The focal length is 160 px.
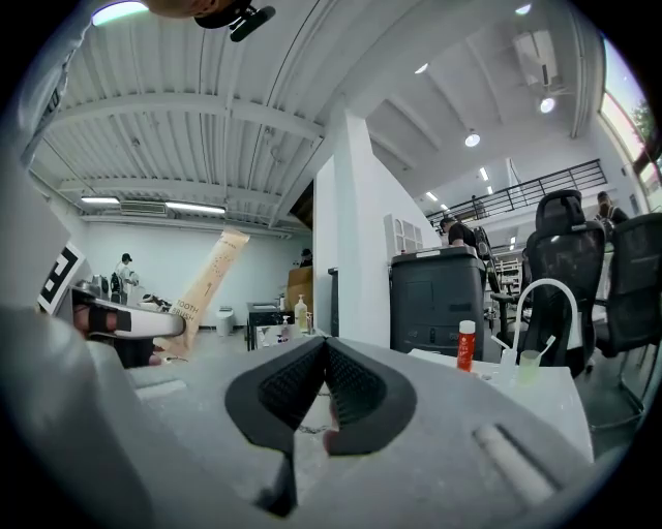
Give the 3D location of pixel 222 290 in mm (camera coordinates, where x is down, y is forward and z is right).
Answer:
(705, 3335, -2553)

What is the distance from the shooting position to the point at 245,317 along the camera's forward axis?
11.485 feet

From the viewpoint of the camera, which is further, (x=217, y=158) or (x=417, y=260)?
(x=217, y=158)

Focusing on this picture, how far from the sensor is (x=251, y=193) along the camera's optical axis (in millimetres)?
2591

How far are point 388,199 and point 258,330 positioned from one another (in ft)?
9.381

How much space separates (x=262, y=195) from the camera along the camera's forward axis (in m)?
2.688

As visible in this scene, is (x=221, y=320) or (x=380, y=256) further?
(x=221, y=320)

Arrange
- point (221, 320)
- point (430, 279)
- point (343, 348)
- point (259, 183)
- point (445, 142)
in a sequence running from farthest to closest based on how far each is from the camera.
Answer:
point (445, 142) > point (221, 320) > point (259, 183) > point (430, 279) > point (343, 348)

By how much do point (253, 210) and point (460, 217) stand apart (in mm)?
6559

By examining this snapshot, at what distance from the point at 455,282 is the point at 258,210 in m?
3.681

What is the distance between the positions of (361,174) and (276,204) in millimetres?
2355

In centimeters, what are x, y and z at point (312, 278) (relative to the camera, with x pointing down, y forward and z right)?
(20.5, 189.7, -19.5)

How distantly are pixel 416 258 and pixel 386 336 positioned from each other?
488 millimetres

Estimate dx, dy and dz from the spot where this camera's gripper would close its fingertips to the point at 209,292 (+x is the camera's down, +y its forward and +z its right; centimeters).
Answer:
(-1.1, 7.1, -15.2)

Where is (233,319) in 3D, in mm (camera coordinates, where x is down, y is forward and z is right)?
(1388, 3279, -2277)

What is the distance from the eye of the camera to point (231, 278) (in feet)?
11.377

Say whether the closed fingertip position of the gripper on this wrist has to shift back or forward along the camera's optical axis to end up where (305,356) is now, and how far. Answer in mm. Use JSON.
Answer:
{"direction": "back", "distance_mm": 27}

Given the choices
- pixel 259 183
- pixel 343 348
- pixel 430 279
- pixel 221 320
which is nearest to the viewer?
pixel 343 348

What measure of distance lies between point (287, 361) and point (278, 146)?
230.9 cm

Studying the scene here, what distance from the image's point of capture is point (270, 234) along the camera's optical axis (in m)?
3.855

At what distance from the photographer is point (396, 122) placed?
359.0 centimetres

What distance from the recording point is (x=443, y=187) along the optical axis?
486.6 cm

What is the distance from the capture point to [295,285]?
5.923 ft

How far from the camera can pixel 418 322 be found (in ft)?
2.649

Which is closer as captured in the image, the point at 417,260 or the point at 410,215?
the point at 417,260

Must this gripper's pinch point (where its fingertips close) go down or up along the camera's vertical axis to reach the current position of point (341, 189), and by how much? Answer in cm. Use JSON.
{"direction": "up", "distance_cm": 53.7}

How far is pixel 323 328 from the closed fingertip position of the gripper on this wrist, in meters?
1.652
